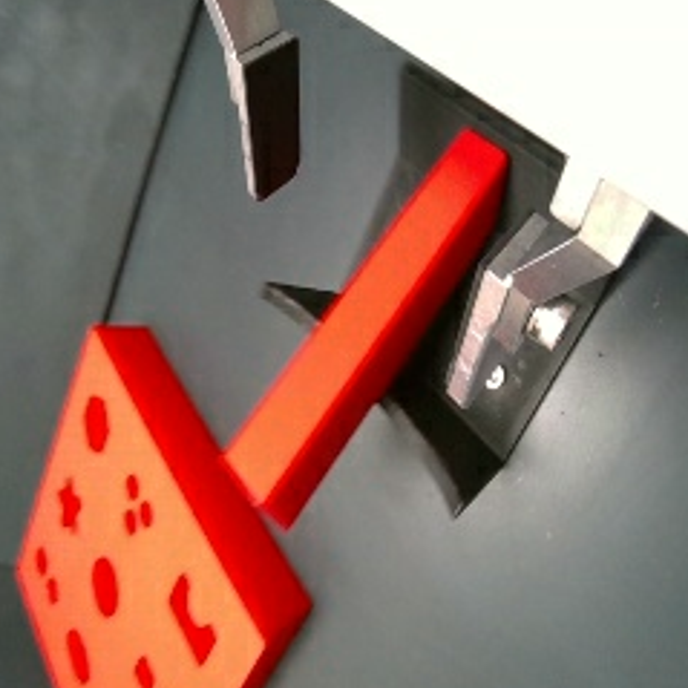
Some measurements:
Looking at this photo, what's the depth of the bar at <361, 332>? I need it in meters.
about 0.176 metres

i need the depth for the spot at <84, 90>
I need it in meters.
about 0.348 metres

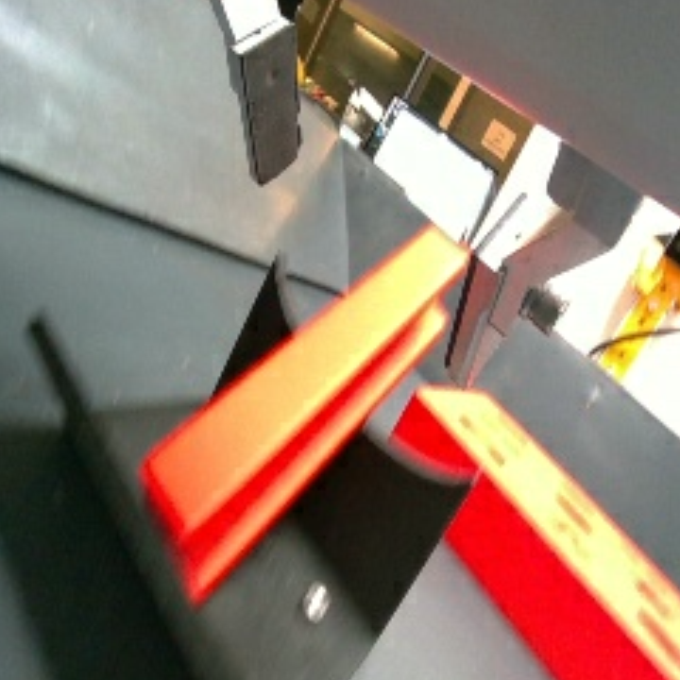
Looking at this photo, what's the depth of the spot at <437, 590>? I need it in meters.
about 0.258 metres

i need the depth for the bar at <293, 420>
I need it in meters.
about 0.139 metres

